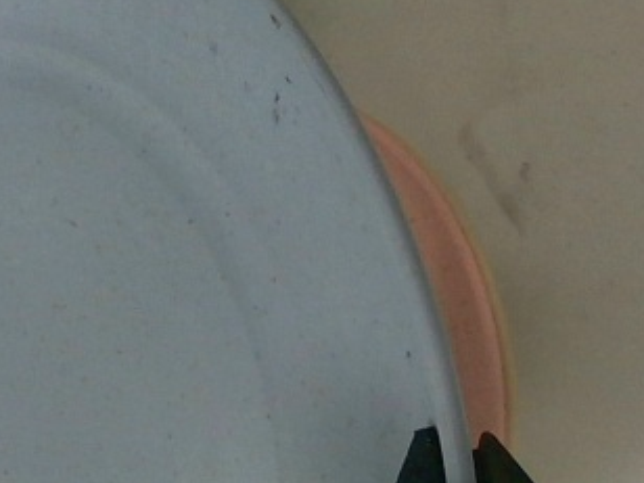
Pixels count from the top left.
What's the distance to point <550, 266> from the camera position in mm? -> 246 millimetres
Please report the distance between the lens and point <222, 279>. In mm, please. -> 125 millimetres
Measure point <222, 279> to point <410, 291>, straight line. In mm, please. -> 42 millimetres
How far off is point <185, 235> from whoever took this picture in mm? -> 128 millimetres
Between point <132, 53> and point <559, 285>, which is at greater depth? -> point <559, 285>
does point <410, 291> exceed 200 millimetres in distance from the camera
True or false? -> false
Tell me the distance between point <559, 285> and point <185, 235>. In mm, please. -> 147 millimetres
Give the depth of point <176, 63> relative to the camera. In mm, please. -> 128 millimetres
